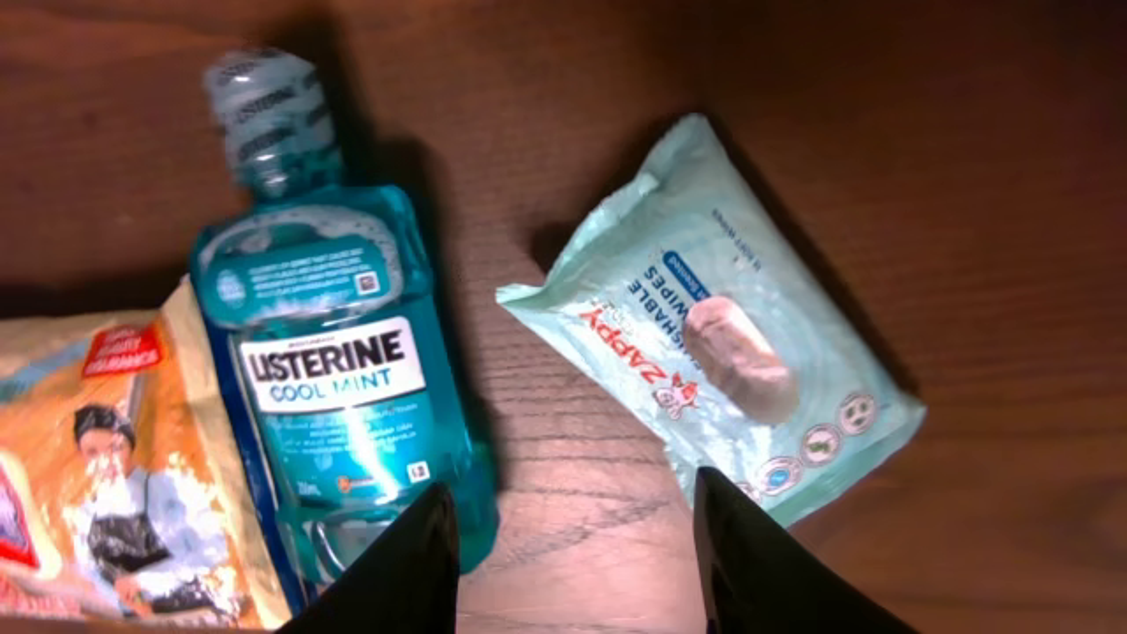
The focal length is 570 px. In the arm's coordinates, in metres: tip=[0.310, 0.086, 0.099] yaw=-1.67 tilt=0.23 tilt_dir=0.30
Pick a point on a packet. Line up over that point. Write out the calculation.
Packet: pixel (682, 305)
Where the gripper would land: (584, 369)
Gap right in the image ≈ 0.028 m
Gap up in the image ≈ 0.022 m
Image right, in the arm's axes = (cos(yaw), sin(yaw)) = (cos(-1.67), sin(-1.67)) = (-0.099, -0.995)
Image up, in the arm's axes = (-sin(yaw), cos(yaw)) = (0.995, -0.099)
Move = gap right × image right + gap up × image up = 0.028 × (-0.099, -0.995) + 0.022 × (0.995, -0.099) = (0.019, -0.030) m
Goal = tip + move = (0.310, 0.086) + (0.019, -0.030) = (0.329, 0.056) m
Length of the move = √(0.019² + (-0.030)²) = 0.036 m
Lined up to begin with (within 0.02 m)? 0.036 ≥ 0.02, so no
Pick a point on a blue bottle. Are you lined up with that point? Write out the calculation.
Blue bottle: pixel (310, 272)
Where the gripper would land: (584, 369)
Gap right in the image ≈ -0.078 m
Gap up in the image ≈ 0.030 m
Image right, in the arm's axes = (cos(yaw), sin(yaw)) = (cos(-1.67), sin(-1.67)) = (-0.099, -0.995)
Image up, in the arm's axes = (-sin(yaw), cos(yaw)) = (0.995, -0.099)
Move = gap right × image right + gap up × image up = -0.078 × (-0.099, -0.995) + 0.030 × (0.995, -0.099) = (0.038, 0.075) m
Goal = tip + move = (0.310, 0.086) + (0.038, 0.075) = (0.348, 0.161) m
Length of the move = √(0.038² + 0.075²) = 0.084 m
Lined up (within 0.02 m)? 0.084 ≥ 0.02, so no
